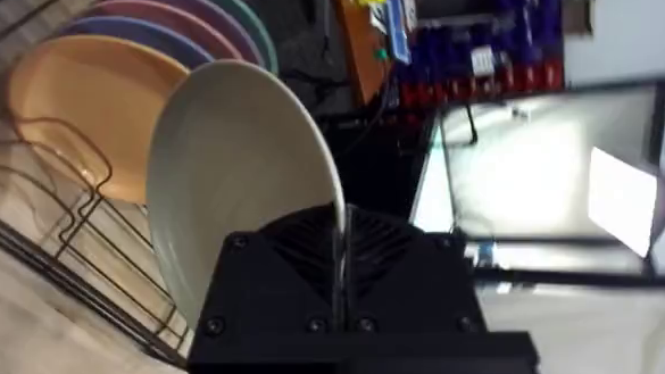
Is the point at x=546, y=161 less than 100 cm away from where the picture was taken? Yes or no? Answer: no
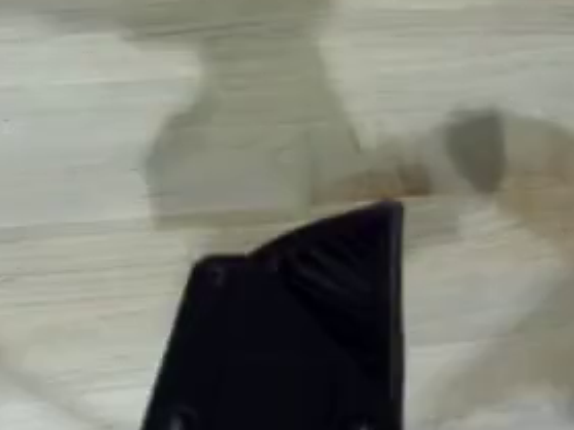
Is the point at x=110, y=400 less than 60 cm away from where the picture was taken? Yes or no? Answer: yes
